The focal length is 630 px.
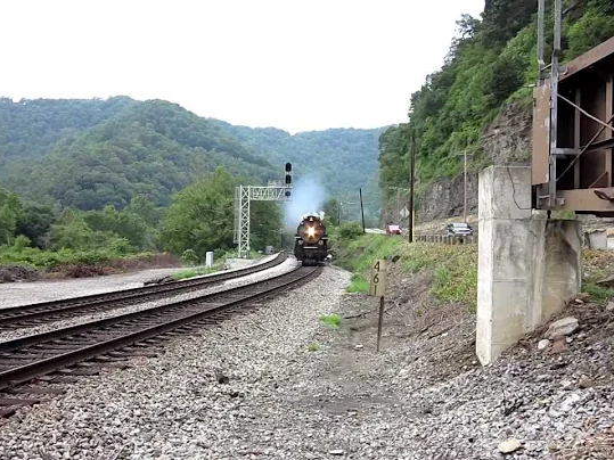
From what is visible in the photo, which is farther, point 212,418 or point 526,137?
point 526,137

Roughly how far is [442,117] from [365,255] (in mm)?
31685

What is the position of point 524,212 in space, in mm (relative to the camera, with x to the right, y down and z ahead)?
(2849, -231, 8422)

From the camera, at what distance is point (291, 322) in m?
15.9

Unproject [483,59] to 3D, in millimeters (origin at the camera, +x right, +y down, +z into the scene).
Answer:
(18822, -18186, 68381)

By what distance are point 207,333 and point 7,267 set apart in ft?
82.9

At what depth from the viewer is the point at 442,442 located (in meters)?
5.93

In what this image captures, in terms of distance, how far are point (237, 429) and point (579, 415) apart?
11.1 feet

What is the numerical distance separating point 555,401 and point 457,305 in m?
6.82

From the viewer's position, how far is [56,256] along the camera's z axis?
4232 cm

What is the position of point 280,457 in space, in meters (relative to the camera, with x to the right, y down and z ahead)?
(-0.25, 2.12, 5.89)

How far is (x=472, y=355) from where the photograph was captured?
908 centimetres

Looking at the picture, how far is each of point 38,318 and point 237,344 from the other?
5.71 m

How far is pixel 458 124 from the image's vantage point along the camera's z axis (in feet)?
226

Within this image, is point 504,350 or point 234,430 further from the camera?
point 504,350

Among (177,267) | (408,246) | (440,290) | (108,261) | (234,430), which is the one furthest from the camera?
(177,267)

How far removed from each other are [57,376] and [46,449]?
9.83 ft

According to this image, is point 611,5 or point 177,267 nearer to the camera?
point 611,5

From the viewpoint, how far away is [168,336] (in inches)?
486

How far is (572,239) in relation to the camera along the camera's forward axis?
851 centimetres

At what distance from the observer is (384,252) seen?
38948 millimetres

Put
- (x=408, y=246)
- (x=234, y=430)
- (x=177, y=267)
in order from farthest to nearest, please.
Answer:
(x=177, y=267) → (x=408, y=246) → (x=234, y=430)

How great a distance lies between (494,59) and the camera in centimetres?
6320
